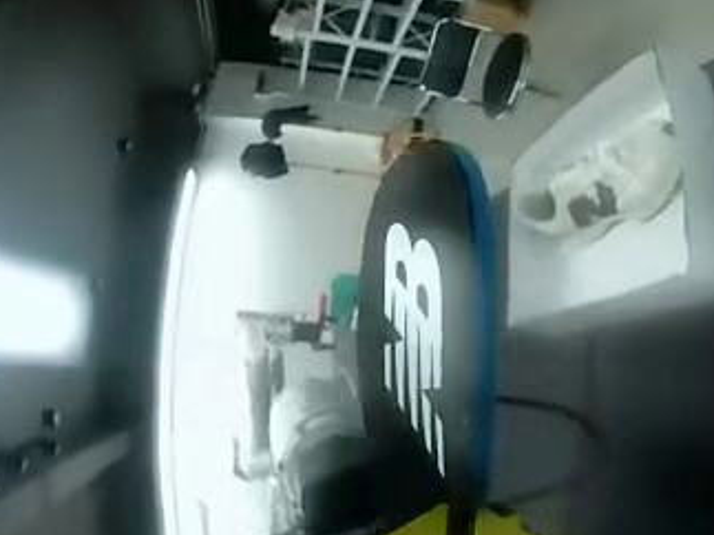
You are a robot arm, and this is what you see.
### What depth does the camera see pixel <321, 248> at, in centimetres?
about 474.3 cm

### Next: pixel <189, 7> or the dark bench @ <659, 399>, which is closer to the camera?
the dark bench @ <659, 399>

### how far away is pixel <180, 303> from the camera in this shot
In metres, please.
about 4.631 m

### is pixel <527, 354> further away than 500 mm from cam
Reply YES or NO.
YES

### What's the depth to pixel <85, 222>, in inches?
about 157.7 in

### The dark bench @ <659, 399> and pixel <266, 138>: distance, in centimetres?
about 490.0 cm

